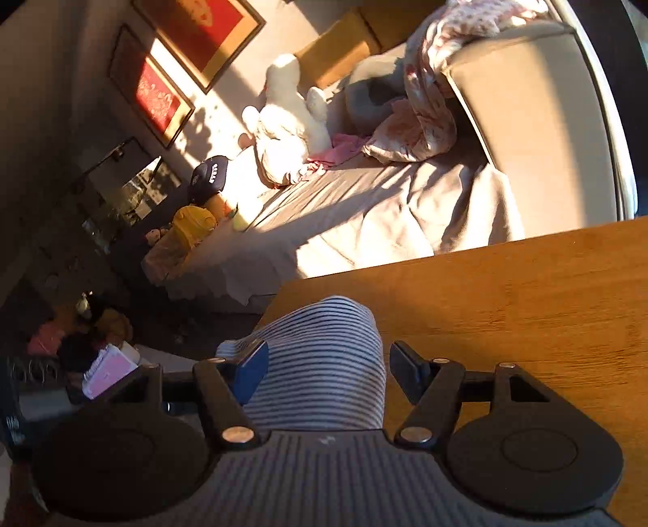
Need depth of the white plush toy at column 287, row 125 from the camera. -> 114.8 cm.
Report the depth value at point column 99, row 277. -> 230.7 cm.
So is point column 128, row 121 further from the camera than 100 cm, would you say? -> Yes.
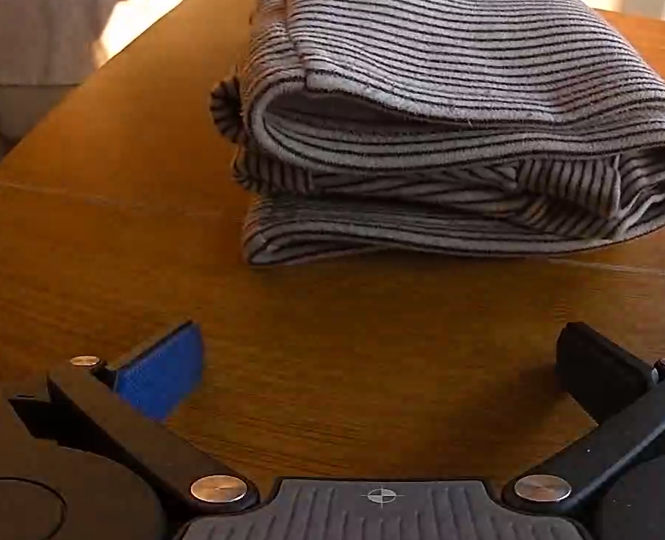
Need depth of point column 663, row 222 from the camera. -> 17.2 cm.
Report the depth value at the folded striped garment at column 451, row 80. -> 15.6 cm.
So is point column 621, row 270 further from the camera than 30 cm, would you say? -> No.
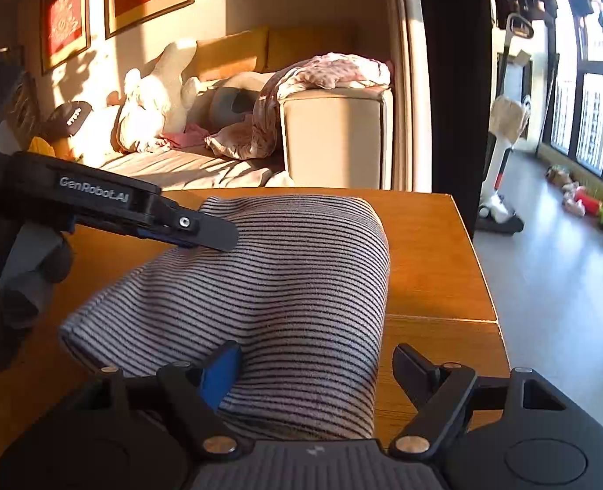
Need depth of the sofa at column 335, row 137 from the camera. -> 72.1 cm.
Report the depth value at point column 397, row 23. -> 85.0 cm.
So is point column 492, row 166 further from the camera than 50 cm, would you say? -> Yes.
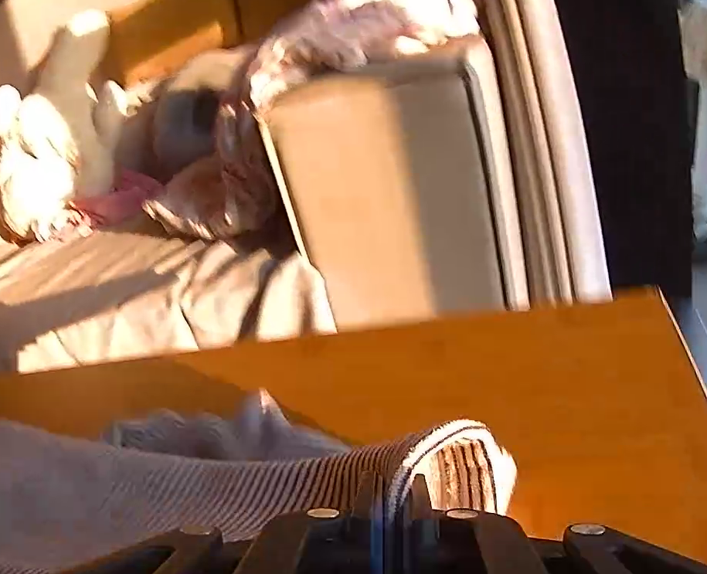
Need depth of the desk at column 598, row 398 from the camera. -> 25.0 cm.
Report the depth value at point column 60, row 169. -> 129.6 cm.
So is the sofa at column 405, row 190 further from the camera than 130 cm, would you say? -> No.
